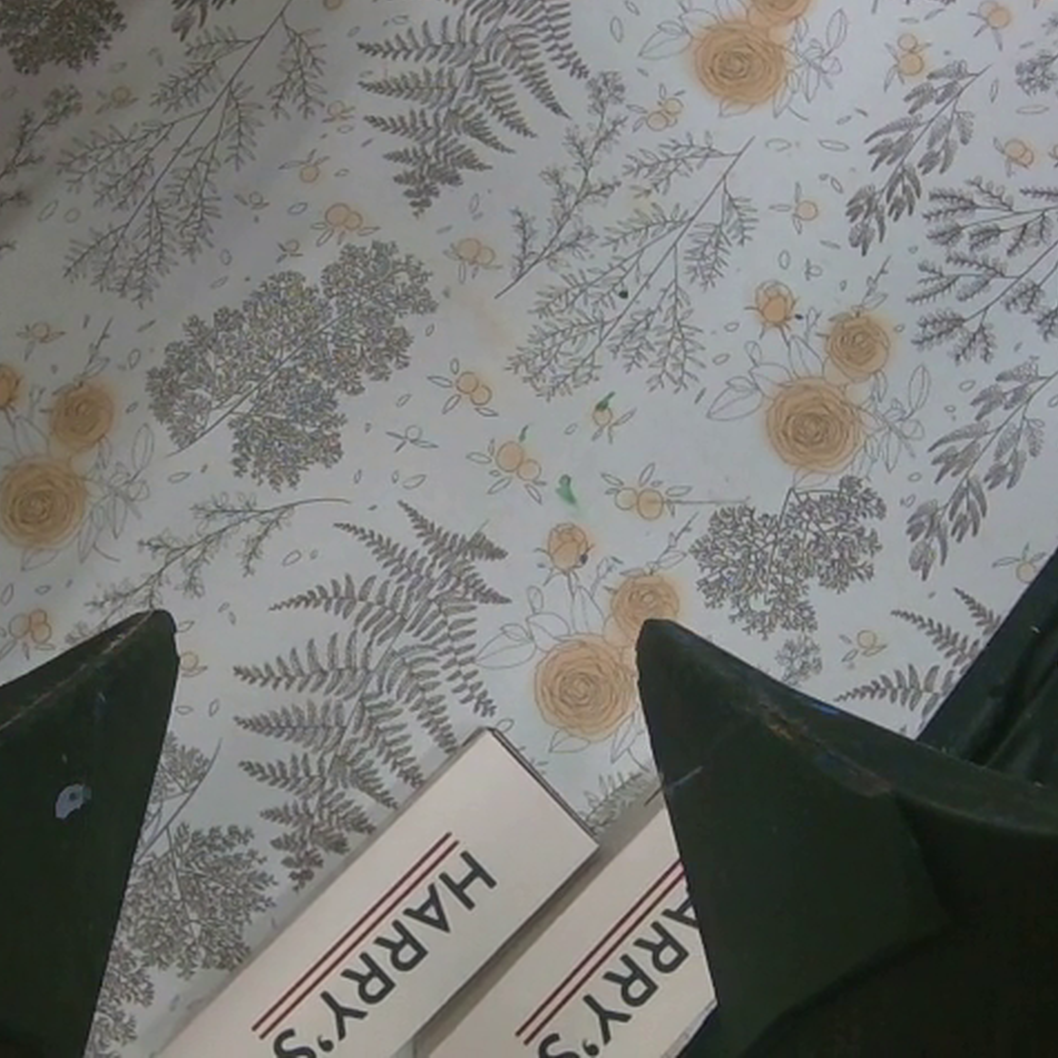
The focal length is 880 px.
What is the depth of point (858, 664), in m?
0.350
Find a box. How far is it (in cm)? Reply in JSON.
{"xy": [477, 851], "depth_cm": 30.8}
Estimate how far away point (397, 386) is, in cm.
37.2
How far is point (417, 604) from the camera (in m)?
0.357
